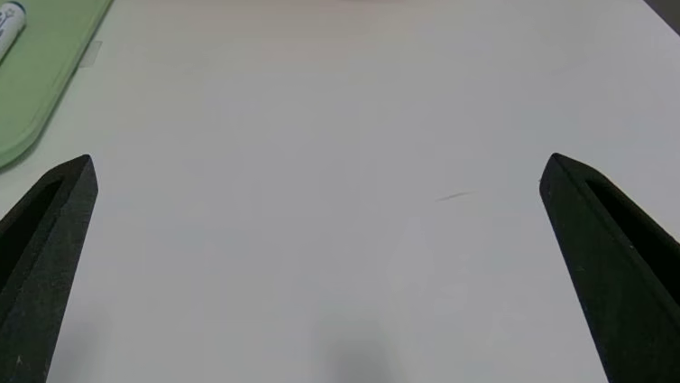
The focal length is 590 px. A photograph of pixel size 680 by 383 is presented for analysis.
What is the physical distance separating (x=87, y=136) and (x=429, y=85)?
0.193 meters

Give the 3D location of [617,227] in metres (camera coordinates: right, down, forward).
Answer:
(0.044, 0.006, 0.100)

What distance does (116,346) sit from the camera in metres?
0.193

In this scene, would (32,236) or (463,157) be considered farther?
(463,157)

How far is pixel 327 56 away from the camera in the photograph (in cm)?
35.6

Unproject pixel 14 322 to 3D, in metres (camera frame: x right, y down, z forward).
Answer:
(-0.045, 0.018, 0.075)

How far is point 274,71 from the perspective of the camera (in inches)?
13.20

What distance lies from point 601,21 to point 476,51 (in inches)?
4.79

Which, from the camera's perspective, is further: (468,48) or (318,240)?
(468,48)

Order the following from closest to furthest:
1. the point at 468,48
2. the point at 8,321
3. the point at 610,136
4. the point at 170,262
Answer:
the point at 8,321
the point at 170,262
the point at 610,136
the point at 468,48

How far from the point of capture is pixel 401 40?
38.5 centimetres

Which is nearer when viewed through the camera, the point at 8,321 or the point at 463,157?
the point at 8,321

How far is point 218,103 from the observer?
30.5 centimetres

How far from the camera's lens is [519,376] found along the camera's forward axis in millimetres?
211

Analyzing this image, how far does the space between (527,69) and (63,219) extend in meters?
0.336

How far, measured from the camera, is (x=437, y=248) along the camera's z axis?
251mm

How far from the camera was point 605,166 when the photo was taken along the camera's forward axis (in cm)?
31.2

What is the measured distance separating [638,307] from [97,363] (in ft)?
0.533

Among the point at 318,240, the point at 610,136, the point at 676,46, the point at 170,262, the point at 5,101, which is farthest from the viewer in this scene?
the point at 676,46

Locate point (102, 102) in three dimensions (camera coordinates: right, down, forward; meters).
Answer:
(-0.123, -0.046, 0.290)

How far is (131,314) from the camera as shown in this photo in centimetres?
20.2

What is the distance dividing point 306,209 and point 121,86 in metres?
0.129

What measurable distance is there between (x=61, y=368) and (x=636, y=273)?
17.0 centimetres
